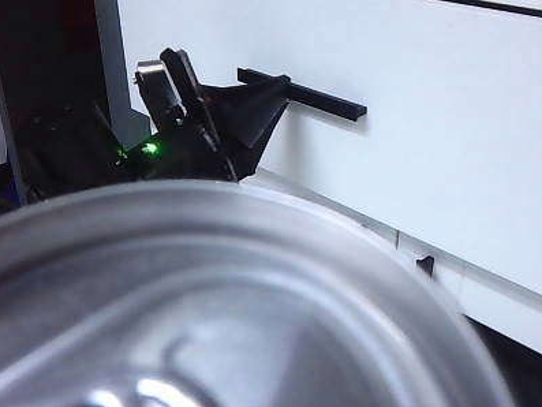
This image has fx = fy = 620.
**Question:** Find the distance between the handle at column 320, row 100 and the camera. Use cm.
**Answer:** About 57 centimetres.

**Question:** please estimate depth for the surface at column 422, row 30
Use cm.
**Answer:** About 48 centimetres.

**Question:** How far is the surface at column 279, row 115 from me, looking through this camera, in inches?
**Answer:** About 22 inches.

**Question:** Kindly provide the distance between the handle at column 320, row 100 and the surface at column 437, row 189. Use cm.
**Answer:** About 14 centimetres.

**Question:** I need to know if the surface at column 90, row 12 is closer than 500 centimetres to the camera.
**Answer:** Yes.

